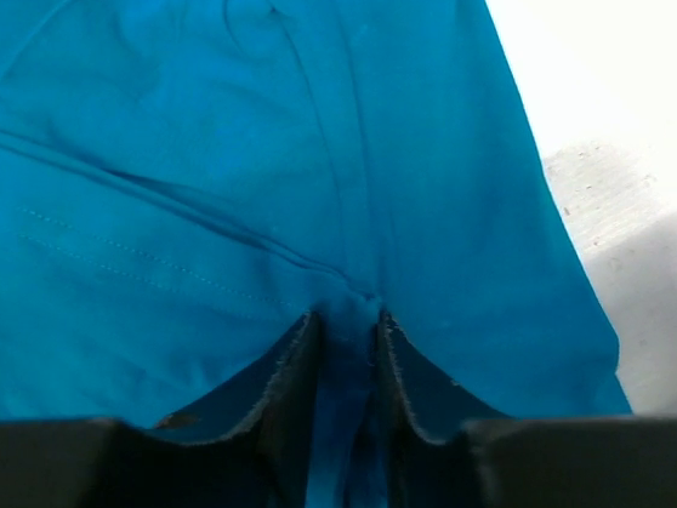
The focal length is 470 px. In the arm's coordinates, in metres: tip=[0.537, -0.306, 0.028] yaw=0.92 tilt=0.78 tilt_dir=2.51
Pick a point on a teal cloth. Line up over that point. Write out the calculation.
Teal cloth: pixel (237, 138)
Where the gripper would land: (349, 317)
Offset right in the image ≈ -0.035 m
Offset up in the image ≈ 0.055 m
Image right, in the arm's axes = (cos(yaw), sin(yaw)) = (cos(0.92), sin(0.92)) = (0.606, 0.796)
Image up, in the arm's axes = (-sin(yaw), cos(yaw)) = (-0.796, 0.606)
Move = offset right × image right + offset up × image up = -0.035 × (0.606, 0.796) + 0.055 × (-0.796, 0.606) = (-0.065, 0.005) m
Goal = tip + move = (0.537, -0.306) + (-0.065, 0.005) = (0.472, -0.301) m
Length of the move = √((-0.065)² + 0.005²) = 0.065 m
Lined up to begin with (within 0.02 m)? 0.065 ≥ 0.02, so no
